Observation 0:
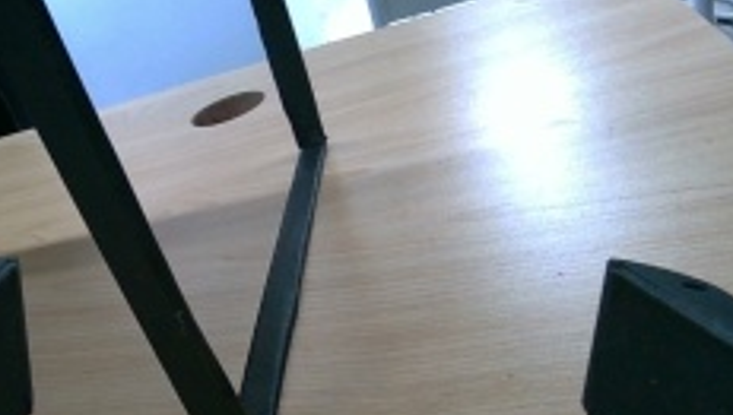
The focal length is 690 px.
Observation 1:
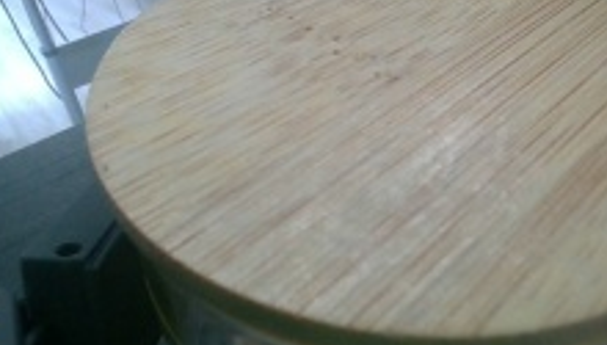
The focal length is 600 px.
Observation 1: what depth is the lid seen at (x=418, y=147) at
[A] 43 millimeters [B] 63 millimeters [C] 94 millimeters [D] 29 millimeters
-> [B] 63 millimeters
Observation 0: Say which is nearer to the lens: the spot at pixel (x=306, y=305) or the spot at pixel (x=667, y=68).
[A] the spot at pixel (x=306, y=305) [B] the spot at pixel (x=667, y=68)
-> [A] the spot at pixel (x=306, y=305)
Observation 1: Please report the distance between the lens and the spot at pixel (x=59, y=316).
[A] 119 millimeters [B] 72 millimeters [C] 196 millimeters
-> [B] 72 millimeters
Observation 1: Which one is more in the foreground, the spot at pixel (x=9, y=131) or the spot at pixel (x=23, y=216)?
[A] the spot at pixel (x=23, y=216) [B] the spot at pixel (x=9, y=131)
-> [A] the spot at pixel (x=23, y=216)
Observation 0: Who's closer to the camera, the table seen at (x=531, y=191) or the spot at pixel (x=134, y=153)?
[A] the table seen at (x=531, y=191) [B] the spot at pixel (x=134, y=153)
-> [A] the table seen at (x=531, y=191)
